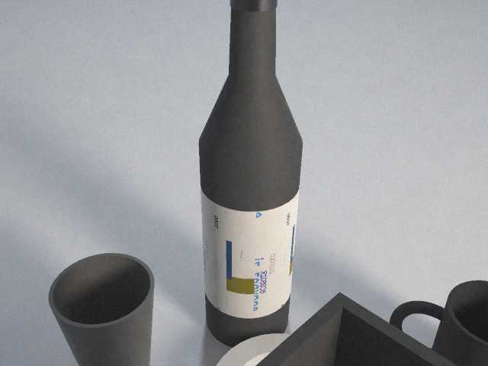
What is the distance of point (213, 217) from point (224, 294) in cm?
7.4

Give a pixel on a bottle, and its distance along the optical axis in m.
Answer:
(249, 186), 0.368 m

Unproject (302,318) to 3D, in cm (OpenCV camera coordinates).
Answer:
(5.4, 12.5, 49.4)

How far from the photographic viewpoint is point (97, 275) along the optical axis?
43.1 cm

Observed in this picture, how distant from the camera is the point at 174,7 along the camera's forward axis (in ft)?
4.309

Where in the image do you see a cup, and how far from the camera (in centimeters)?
(104, 301), 44.3 centimeters

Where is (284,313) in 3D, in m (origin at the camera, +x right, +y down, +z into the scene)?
(0.035, 0.112, 0.462)

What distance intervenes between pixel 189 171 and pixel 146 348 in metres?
0.315

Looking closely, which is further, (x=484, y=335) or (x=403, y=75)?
(x=403, y=75)

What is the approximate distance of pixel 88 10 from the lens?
1.285 meters

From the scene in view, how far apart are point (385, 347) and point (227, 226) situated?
0.201 m

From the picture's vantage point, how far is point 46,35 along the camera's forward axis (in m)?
1.132

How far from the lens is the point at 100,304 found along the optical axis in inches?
17.45

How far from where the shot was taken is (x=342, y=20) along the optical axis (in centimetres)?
124.2

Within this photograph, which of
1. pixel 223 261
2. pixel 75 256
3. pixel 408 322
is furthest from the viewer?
pixel 75 256

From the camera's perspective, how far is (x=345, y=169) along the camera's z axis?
2.320ft

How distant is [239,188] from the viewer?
1.214ft

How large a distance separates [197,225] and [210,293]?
0.166 metres
